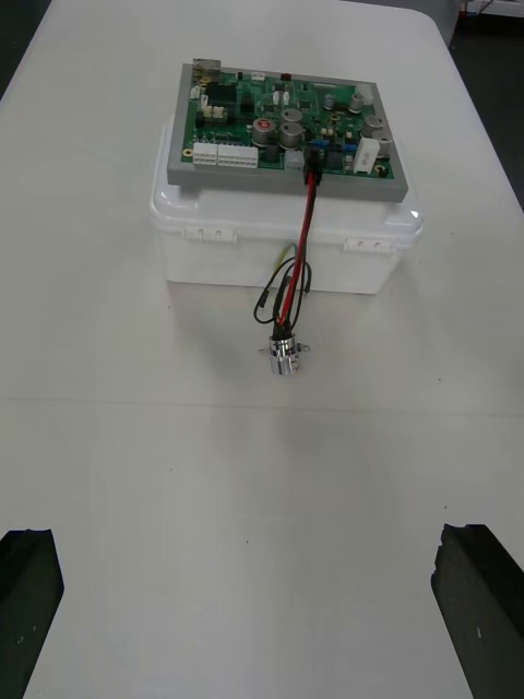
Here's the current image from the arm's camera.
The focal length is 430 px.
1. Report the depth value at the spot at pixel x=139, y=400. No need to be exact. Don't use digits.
thirty-eight centimetres
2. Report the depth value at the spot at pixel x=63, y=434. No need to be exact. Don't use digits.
thirty-six centimetres
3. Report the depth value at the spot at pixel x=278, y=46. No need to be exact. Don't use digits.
seventy-three centimetres
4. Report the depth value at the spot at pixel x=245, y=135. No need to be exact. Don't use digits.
thirty-five centimetres
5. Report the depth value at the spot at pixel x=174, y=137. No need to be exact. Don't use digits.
thirty-five centimetres
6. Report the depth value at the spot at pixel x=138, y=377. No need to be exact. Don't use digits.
forty centimetres
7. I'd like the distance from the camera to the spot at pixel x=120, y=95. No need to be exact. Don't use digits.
sixty-one centimetres
